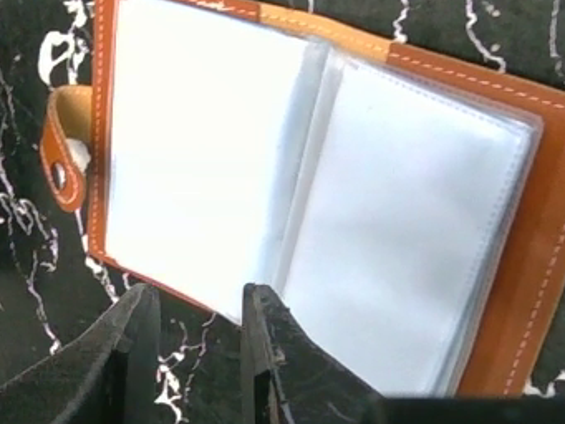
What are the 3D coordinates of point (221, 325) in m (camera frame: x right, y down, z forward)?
(-0.022, 0.040, 0.252)

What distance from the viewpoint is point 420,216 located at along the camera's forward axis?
7.18 inches

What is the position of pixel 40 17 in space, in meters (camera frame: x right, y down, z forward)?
(-0.085, -0.068, 0.246)

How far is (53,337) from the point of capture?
0.301 metres

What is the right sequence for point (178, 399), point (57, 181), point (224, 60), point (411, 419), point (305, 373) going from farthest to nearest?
point (178, 399), point (57, 181), point (224, 60), point (305, 373), point (411, 419)

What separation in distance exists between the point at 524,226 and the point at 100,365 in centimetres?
12.3

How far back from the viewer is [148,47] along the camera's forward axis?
0.709ft

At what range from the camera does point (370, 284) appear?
0.196 m

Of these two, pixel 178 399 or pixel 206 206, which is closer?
pixel 206 206

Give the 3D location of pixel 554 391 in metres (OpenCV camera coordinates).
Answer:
(0.074, 0.049, 0.201)

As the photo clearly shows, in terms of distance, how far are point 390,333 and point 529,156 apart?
6.0 centimetres

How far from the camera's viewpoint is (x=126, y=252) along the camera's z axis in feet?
0.810

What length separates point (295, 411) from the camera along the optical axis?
0.079 meters

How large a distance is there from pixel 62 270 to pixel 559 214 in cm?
19.0

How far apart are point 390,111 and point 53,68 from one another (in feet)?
0.432

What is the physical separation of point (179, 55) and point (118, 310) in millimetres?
109

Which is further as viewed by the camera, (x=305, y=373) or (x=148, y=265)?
(x=148, y=265)

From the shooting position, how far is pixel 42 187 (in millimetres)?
274

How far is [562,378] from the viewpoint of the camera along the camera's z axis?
19.9 cm

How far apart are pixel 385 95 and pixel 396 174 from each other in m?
0.020

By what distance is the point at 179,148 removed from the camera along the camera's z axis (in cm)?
22.2

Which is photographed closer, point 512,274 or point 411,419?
point 411,419

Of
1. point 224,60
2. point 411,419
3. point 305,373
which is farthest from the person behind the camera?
point 224,60
